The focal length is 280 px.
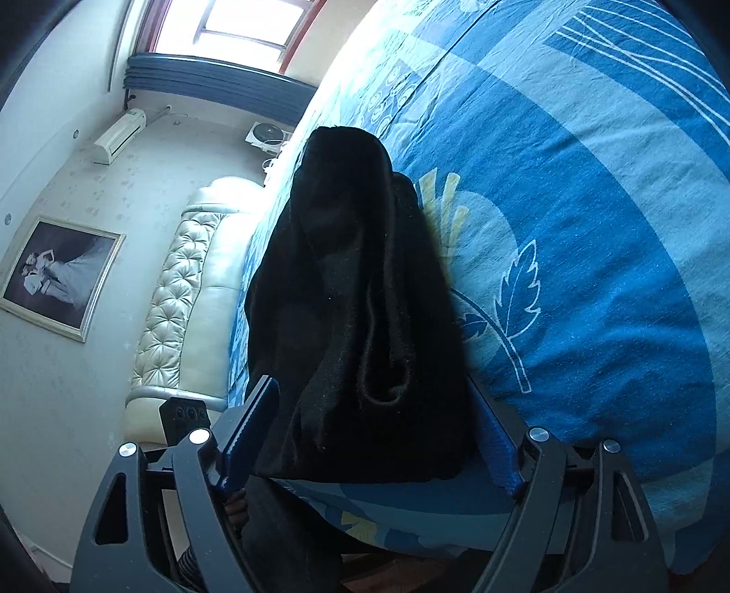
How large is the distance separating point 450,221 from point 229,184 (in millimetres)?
2169

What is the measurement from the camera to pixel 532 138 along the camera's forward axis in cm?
9.8

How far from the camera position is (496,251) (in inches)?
4.51

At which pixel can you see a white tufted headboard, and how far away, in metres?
(182, 292), 1.336 metres

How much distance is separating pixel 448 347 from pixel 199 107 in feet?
12.34

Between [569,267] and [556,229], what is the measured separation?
0.055 ft

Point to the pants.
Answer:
(356,310)

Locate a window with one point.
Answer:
(227,23)

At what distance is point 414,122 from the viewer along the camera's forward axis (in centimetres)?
19.9

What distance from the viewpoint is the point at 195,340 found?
123.0 cm

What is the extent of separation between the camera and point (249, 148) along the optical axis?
2.48m

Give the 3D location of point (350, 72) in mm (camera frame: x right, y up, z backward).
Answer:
(-53, 630, -559)

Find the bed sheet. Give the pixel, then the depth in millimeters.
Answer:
(593,227), 73 millimeters

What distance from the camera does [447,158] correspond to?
155mm

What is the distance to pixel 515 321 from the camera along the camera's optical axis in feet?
0.33

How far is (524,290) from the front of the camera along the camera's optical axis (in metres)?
0.10

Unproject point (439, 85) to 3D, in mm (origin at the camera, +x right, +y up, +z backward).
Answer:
(59, 185, -176)

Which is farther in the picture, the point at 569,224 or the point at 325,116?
the point at 325,116

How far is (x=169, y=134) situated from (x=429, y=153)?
11.230 ft

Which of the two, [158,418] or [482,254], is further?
[158,418]

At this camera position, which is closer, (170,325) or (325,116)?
(325,116)
